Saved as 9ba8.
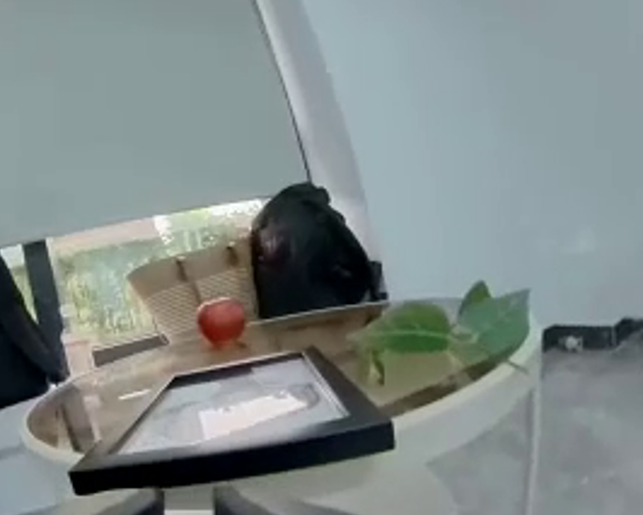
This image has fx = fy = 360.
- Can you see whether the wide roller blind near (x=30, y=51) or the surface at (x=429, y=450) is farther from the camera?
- The wide roller blind near (x=30, y=51)
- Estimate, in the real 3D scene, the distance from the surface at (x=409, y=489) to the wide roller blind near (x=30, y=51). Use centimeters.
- 138.9 centimeters
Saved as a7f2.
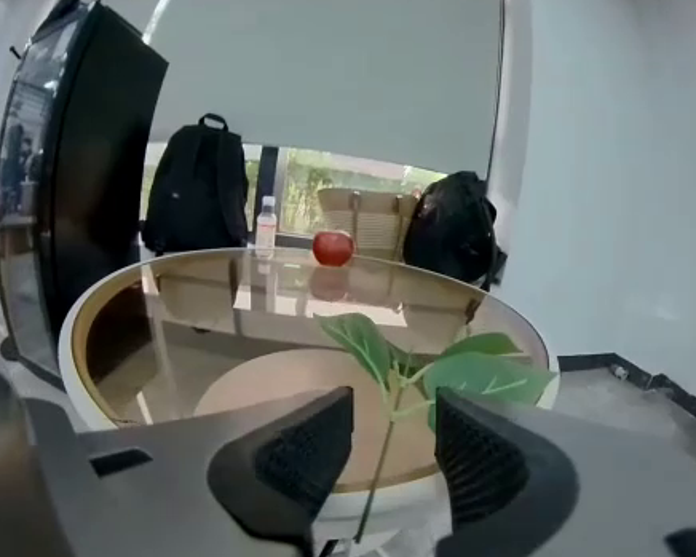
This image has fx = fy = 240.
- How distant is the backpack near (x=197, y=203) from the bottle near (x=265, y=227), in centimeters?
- 24.6 centimeters
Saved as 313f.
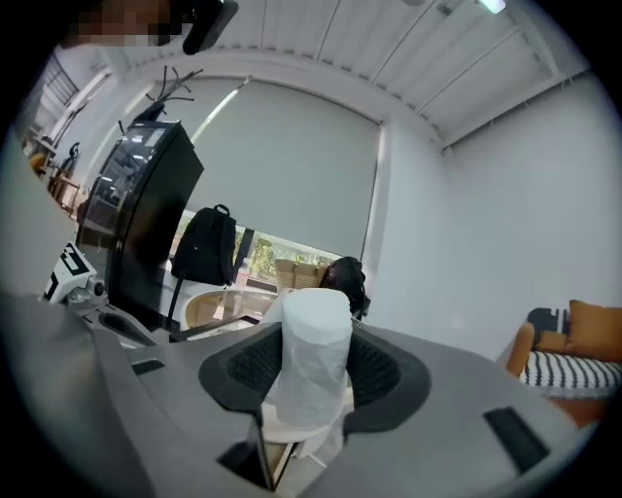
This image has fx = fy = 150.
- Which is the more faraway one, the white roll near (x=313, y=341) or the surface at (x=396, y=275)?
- The surface at (x=396, y=275)
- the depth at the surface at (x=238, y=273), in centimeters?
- 85.5 centimeters
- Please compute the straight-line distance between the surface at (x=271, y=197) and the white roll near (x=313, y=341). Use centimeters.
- 113.2 centimeters
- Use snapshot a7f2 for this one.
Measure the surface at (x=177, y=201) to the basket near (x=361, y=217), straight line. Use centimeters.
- 60.9 centimeters
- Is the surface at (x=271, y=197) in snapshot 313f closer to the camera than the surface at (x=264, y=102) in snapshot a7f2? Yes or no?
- No
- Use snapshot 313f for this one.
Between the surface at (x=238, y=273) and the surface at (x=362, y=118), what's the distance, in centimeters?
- 216.3 centimeters
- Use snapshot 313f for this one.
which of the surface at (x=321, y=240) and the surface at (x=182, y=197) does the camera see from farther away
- The surface at (x=321, y=240)
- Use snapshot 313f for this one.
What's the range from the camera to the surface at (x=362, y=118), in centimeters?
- 141.0 centimeters
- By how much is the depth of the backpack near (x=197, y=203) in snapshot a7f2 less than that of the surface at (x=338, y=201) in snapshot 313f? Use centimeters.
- 45.3 centimeters
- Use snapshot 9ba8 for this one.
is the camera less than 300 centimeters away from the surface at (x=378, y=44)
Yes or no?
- Yes
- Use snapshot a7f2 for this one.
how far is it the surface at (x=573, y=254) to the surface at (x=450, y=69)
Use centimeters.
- 94.1 centimeters
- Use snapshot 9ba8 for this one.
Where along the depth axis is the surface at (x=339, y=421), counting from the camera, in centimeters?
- 17.4 centimeters
